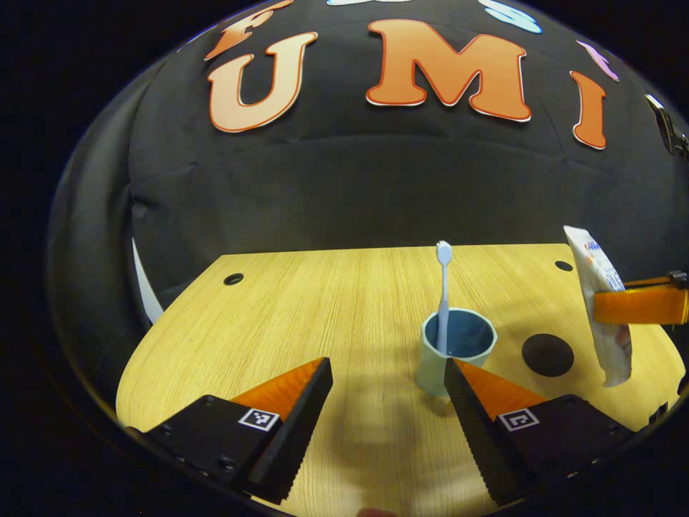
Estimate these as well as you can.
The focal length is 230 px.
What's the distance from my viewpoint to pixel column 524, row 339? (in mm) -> approximately 266 mm
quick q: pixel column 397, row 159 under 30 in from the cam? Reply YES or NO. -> YES
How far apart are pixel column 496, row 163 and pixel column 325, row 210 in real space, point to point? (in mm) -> approximately 429 mm
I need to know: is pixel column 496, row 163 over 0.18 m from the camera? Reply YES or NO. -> YES
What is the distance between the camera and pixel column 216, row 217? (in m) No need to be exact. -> approximately 0.59 m
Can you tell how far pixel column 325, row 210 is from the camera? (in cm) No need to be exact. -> approximately 55 cm
